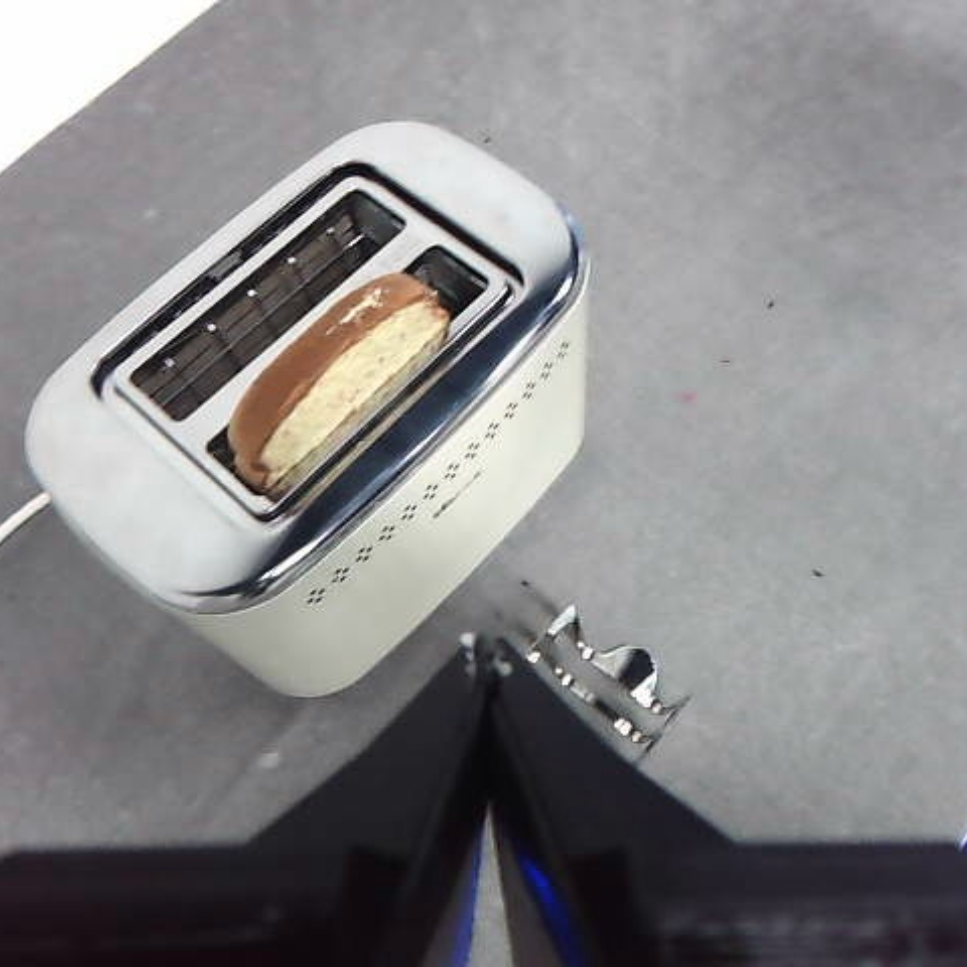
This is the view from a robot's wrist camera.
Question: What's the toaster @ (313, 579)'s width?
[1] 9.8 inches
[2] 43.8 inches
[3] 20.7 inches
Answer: [1] 9.8 inches

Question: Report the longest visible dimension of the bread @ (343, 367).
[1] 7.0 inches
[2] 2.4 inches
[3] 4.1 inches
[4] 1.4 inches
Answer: [3] 4.1 inches

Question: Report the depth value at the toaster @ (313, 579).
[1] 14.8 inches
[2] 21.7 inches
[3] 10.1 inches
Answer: [1] 14.8 inches

